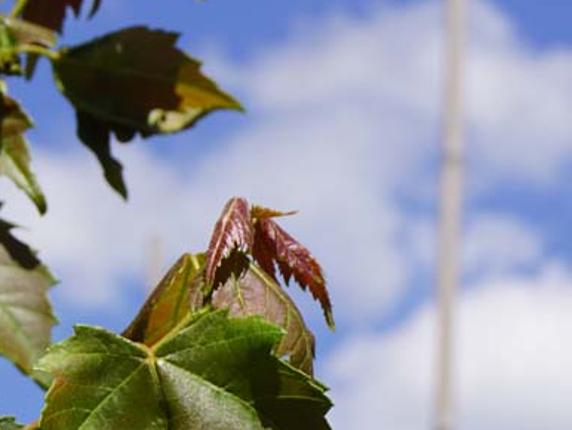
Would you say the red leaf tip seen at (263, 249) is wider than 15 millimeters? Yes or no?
yes
